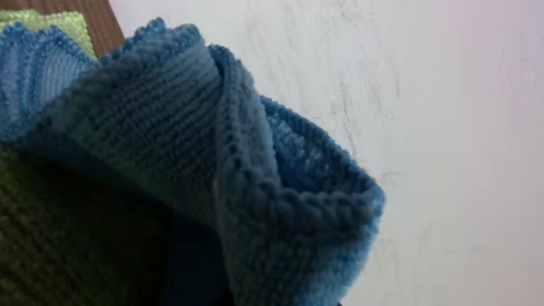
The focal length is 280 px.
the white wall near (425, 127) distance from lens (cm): 23
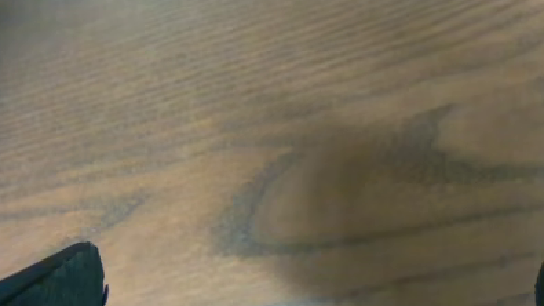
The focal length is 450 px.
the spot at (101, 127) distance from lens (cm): 25
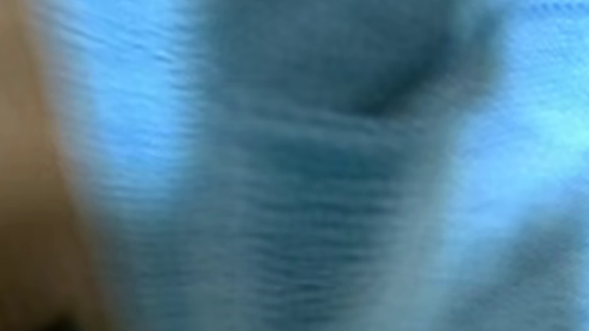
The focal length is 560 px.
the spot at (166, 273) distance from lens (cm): 10
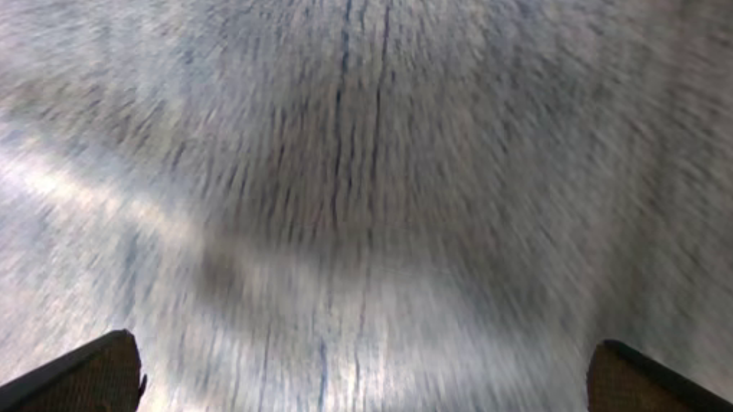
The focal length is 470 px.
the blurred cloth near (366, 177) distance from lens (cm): 11
